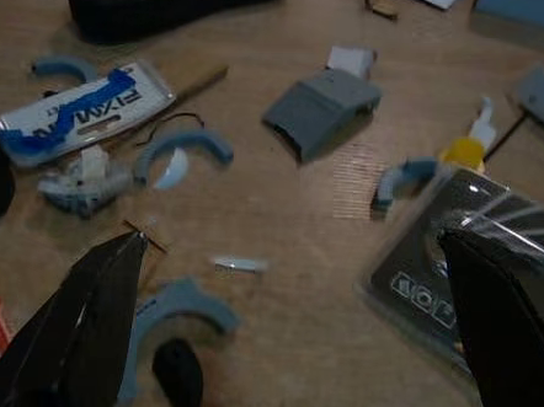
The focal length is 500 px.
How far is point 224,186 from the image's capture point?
30.7cm

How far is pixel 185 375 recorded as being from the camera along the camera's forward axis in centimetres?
23.3

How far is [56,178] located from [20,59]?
0.448 ft

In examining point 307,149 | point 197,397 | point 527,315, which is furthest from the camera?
point 307,149

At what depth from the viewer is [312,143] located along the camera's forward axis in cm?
32.2

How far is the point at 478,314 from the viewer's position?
0.306 ft

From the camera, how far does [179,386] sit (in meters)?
0.230

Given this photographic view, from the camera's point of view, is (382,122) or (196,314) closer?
(196,314)

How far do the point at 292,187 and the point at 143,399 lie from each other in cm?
14.7

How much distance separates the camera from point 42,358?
6.9cm

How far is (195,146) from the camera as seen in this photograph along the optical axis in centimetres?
32.1

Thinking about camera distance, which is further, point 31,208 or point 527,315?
point 31,208

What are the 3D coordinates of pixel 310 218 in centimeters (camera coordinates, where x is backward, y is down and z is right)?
(-30.0, 0.8, 2.3)

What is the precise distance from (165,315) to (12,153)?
0.460ft

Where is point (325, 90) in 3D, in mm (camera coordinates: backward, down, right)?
(-340, -78, 37)

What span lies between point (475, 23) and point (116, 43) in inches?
12.44

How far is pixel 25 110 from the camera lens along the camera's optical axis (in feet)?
1.004

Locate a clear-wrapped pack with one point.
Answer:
[424, 251]
